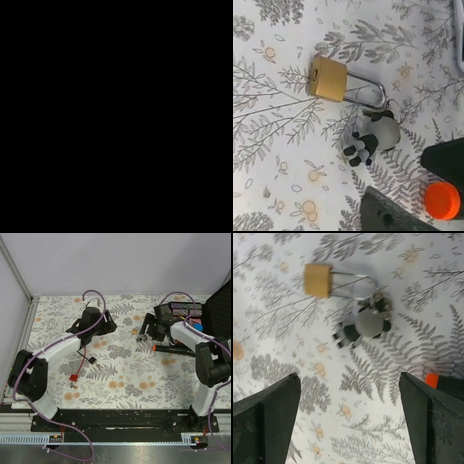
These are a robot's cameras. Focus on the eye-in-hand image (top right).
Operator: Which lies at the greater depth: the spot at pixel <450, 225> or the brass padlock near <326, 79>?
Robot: The spot at pixel <450, 225>
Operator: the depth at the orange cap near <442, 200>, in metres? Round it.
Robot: 0.36 metres
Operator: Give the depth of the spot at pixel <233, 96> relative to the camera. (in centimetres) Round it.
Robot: 28 centimetres
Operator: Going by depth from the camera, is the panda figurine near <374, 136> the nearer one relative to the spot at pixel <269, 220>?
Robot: No
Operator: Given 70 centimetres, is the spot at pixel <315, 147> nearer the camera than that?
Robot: Yes
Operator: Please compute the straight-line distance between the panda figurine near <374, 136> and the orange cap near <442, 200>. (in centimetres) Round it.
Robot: 8 centimetres
